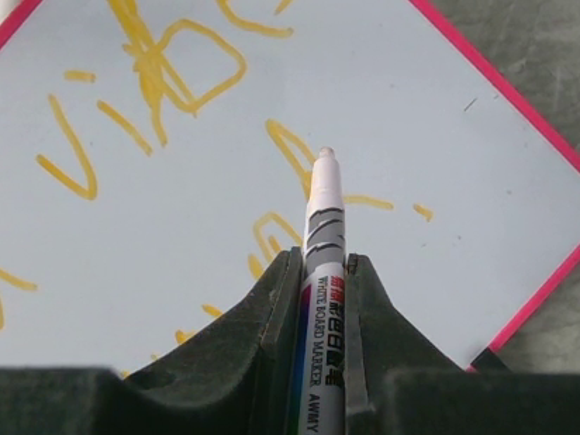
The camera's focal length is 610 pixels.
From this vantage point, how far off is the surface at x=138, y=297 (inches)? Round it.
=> Approx. 12 in
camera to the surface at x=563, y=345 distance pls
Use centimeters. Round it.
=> Approx. 33 cm
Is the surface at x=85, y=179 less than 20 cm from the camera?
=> No
